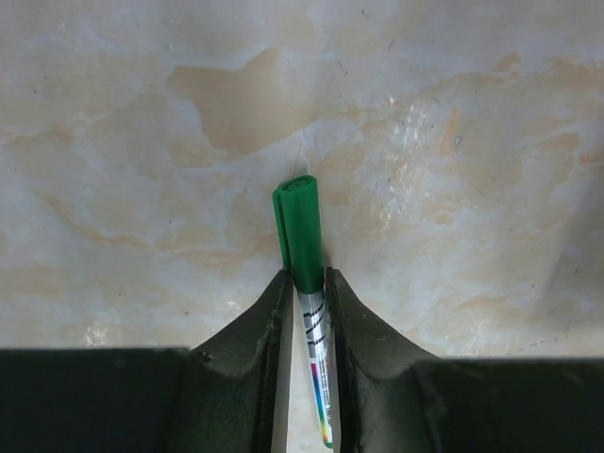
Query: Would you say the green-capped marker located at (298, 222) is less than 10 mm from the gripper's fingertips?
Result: no
